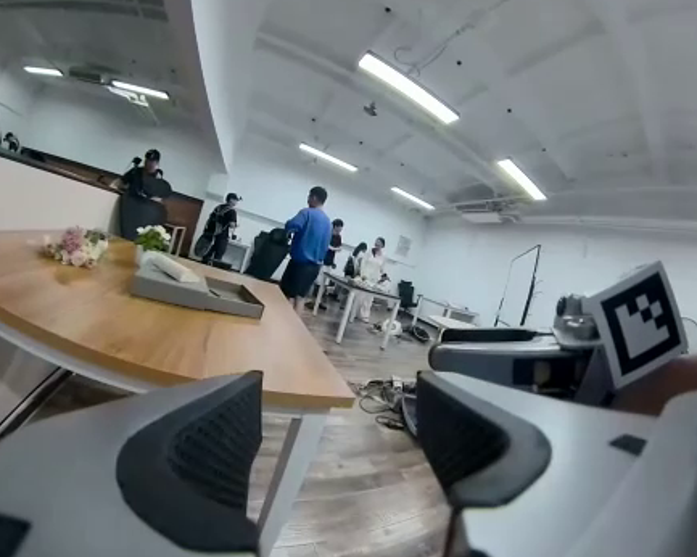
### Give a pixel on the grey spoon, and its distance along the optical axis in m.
can't see any grey spoon

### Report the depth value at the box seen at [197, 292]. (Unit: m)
0.53

